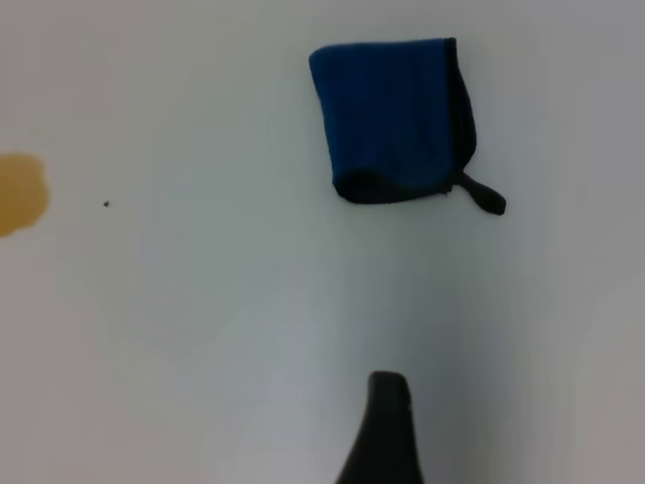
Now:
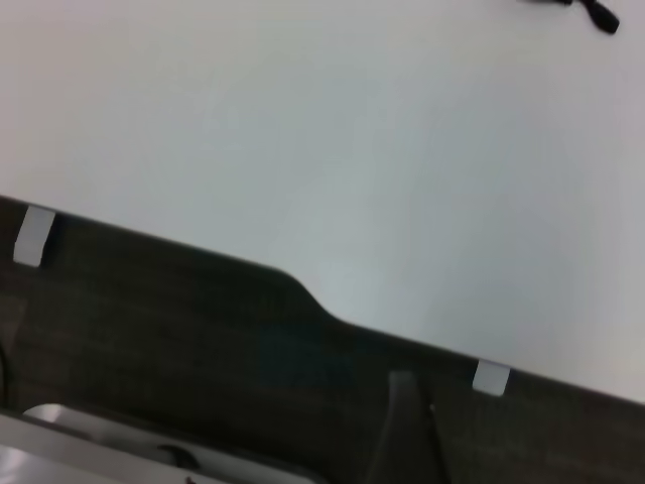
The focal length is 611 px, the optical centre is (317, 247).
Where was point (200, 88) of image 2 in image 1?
[47, 363]
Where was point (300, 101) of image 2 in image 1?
[162, 350]
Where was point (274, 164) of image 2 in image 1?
[150, 430]
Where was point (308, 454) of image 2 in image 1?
out of view
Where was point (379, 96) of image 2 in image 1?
[245, 324]
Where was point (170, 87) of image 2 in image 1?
[14, 370]
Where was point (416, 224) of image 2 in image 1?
[318, 459]
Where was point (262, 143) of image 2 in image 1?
[131, 409]
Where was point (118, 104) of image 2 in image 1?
out of view
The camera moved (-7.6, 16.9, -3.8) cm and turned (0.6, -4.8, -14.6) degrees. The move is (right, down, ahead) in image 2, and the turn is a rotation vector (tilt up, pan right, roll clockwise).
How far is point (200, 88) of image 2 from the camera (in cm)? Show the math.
Same point in image 1: (47, 363)
Lens distortion: small
Corrected for the turn = (47, 363) rotated by (-0.6, 4.8, 14.6) degrees = (85, 302)
Disparity in y = 302 - 88 = 214 px
Pixels from centre = 302 - 247 = 55 px
Depth = (focal length * move down - pixels from centre * move ahead) / disparity = (611 * 16.9 - 55 * (-3.8)) / 214 = (10325.9 - (-209)) / 214 = 10534.9 / 214 = 49.2 cm
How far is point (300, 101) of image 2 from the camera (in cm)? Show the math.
Same point in image 1: (162, 350)
Lens distortion: small
Corrected for the turn = (162, 350) rotated by (-0.6, 4.8, 14.6) degrees = (194, 319)
Disparity in y = 319 - 101 = 218 px
Pixels from centre = 319 - 247 = 72 px
Depth = (focal length * move down - pixels from centre * move ahead) / disparity = (611 * 16.9 - 72 * (-3.8)) / 218 = (10325.9 - (-273.6)) / 218 = 10599.5 / 218 = 48.6 cm
